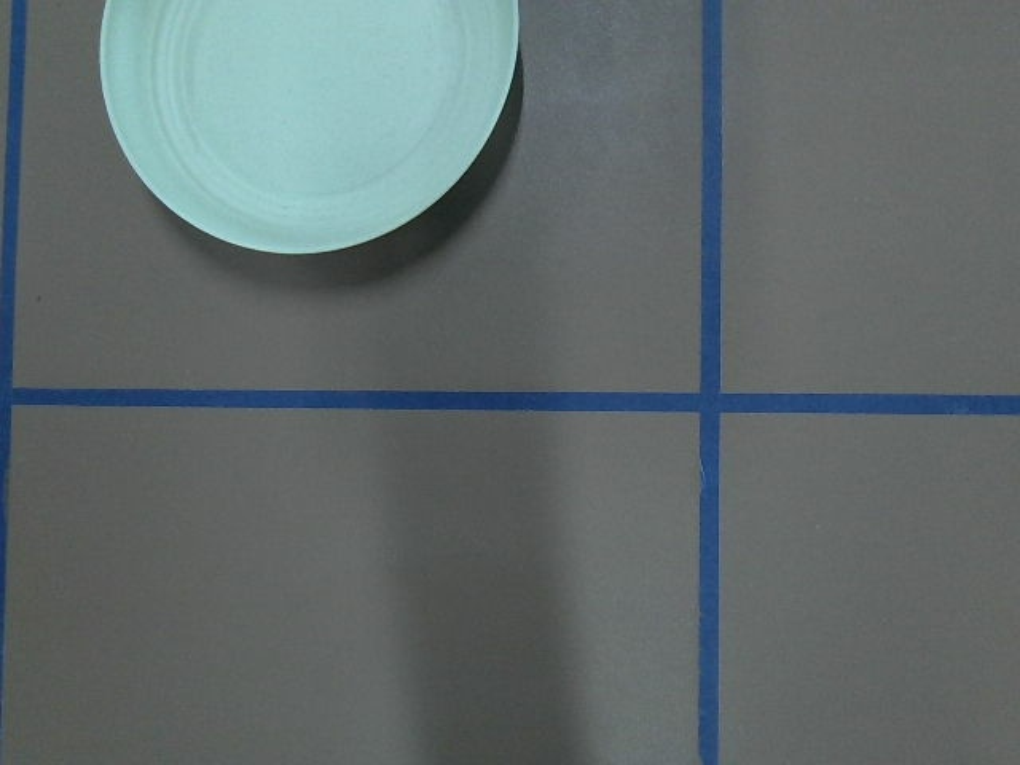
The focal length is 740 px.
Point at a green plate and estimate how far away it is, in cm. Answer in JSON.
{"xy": [295, 126], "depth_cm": 41.0}
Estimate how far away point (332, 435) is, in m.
0.409
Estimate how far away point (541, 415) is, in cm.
39.5
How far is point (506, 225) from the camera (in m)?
0.399
